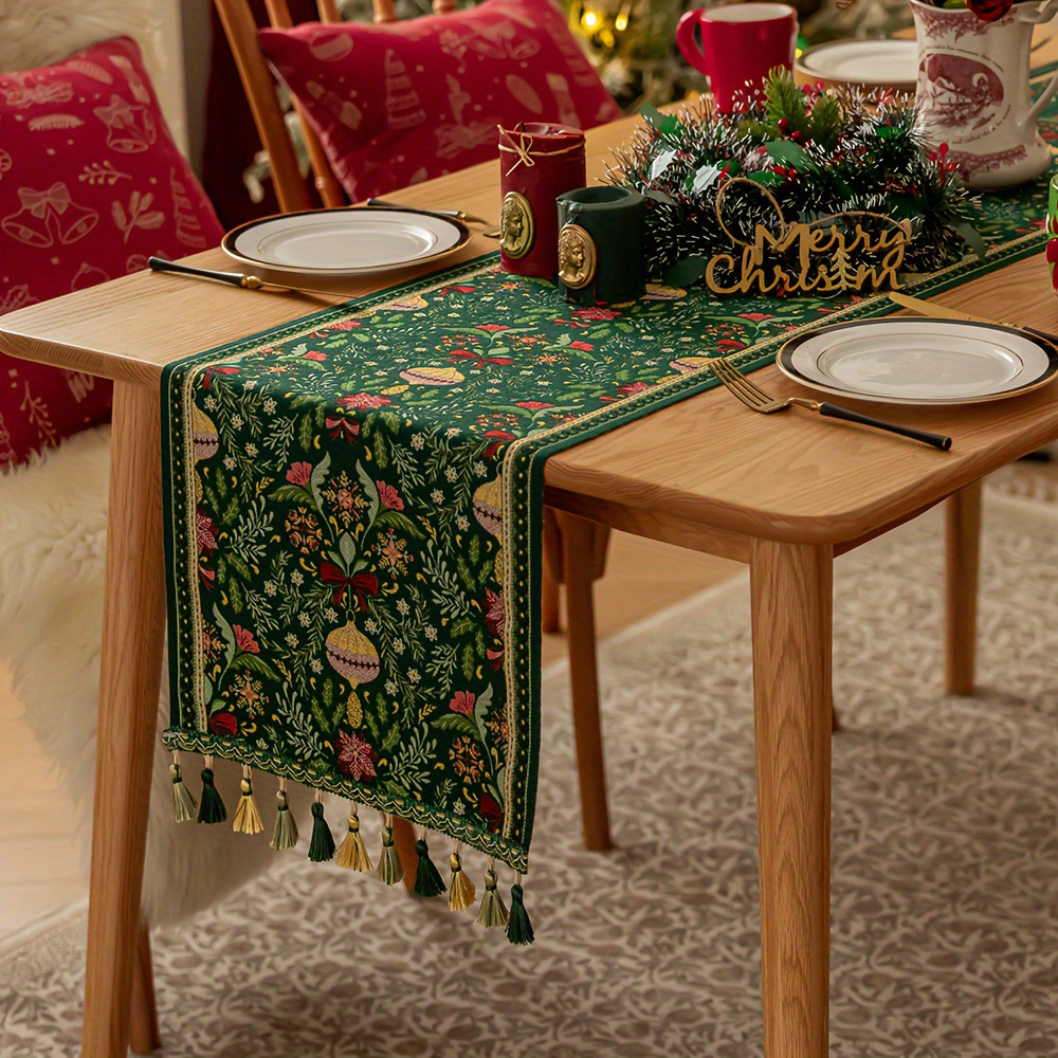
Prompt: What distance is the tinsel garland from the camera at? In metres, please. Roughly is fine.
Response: Roughly 2.3 m.

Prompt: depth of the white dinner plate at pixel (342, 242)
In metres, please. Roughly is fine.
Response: Roughly 2.4 m.

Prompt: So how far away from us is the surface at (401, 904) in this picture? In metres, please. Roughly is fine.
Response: Roughly 2.8 m.

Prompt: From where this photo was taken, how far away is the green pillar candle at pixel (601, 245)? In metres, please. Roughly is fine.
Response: Roughly 2.2 m.

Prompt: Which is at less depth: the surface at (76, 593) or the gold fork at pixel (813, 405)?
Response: The gold fork at pixel (813, 405).

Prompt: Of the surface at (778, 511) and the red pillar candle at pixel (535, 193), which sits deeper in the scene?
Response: The red pillar candle at pixel (535, 193).

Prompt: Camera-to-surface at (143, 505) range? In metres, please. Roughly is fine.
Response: Roughly 2.2 m.

